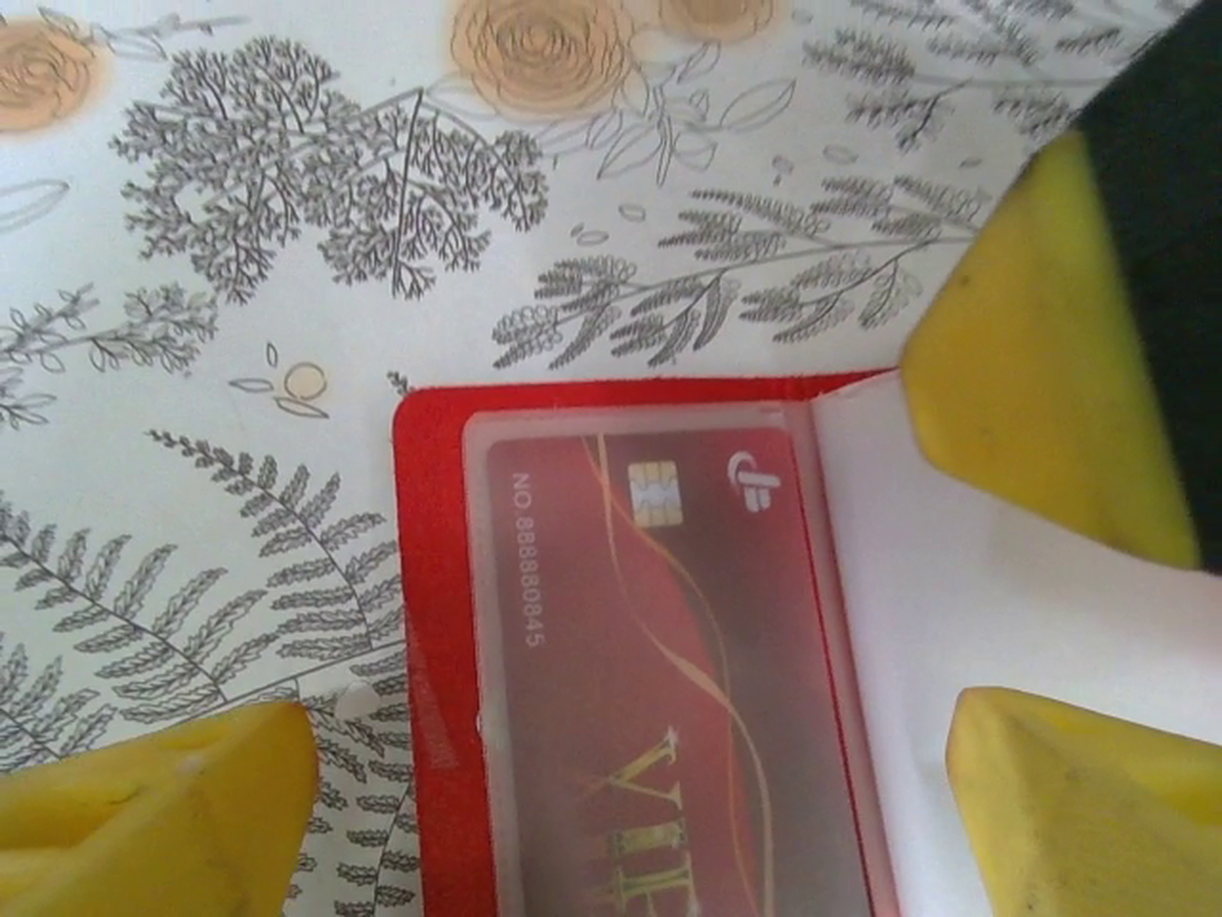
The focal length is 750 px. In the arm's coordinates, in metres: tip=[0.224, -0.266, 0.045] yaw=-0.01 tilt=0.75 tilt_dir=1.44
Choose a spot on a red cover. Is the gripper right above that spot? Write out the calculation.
Red cover: at (451, 778)
Where the gripper would land: (615, 723)
Gap right in the picture ≈ -0.025 m
Gap up in the picture ≈ -0.007 m
Picture right, in the arm's axes = (cos(yaw), sin(yaw)) = (cos(-0.01), sin(-0.01)) = (1.000, -0.010)
Picture up, in the arm's axes = (-sin(yaw), cos(yaw)) = (0.010, 1.000)
Move = gap right · picture right + gap up · picture up = -0.025 · (1.000, -0.010) + (-0.007) · (0.010, 1.000) = (-0.025, -0.007) m
New position = tip + move = (0.224, -0.266) + (-0.025, -0.007) = (0.199, -0.273) m
Distance to move = √((-0.025)² + (-0.007)²) = 0.026 m
Lined up (within 0.02 m)? 0.026 ≥ 0.02, so no
